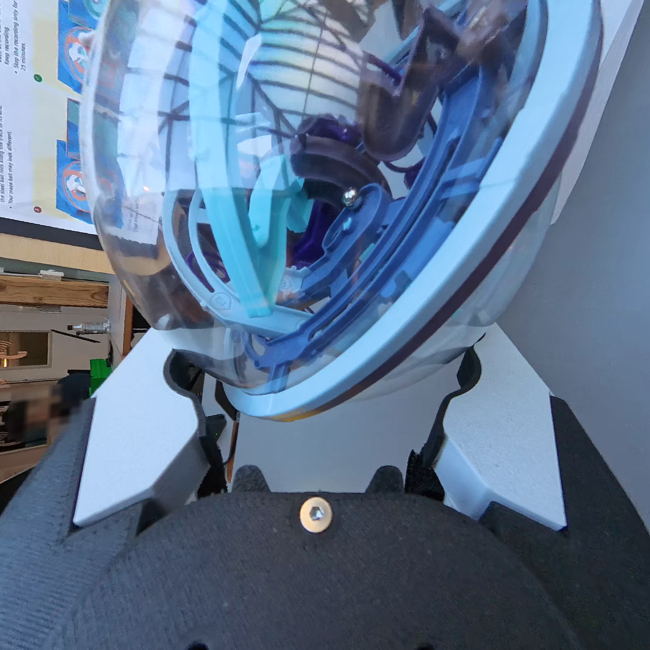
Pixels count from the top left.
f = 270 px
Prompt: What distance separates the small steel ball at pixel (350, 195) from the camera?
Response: It's 0.066 meters away.

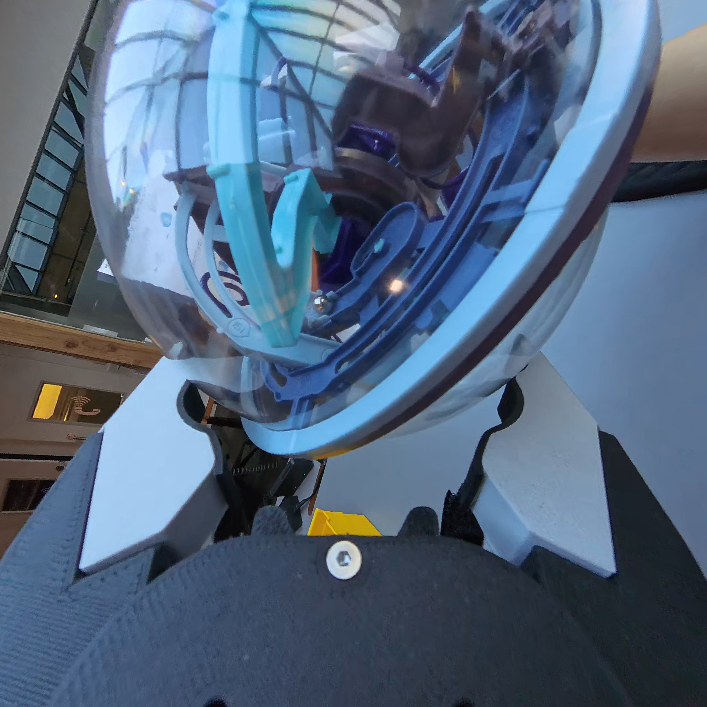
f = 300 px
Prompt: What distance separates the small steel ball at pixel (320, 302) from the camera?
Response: It's 0.076 meters away.

